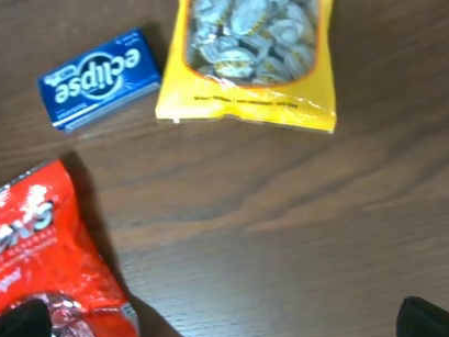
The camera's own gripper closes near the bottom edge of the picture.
Query: is it lined up with the small blue Eclipse box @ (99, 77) within 4 centimetres or not
Result: no
Query: is it lined up with the yellow packet within 2.6 centimetres or not
Result: no
Query: How far ahead of the fingertips is the yellow packet, measured along the gripper's pointing direction? Roughly is fine.
Result: 16 centimetres
Query: Depth to the small blue Eclipse box, please. Roughly is fine.
Result: 23 centimetres
